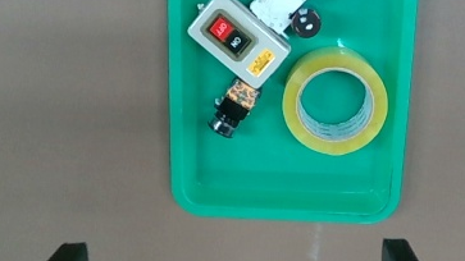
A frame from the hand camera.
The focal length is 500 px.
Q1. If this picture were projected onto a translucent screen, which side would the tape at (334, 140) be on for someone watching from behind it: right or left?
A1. Left

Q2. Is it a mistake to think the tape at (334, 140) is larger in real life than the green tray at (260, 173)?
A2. Yes

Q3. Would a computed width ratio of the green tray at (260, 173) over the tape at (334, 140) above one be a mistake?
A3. No

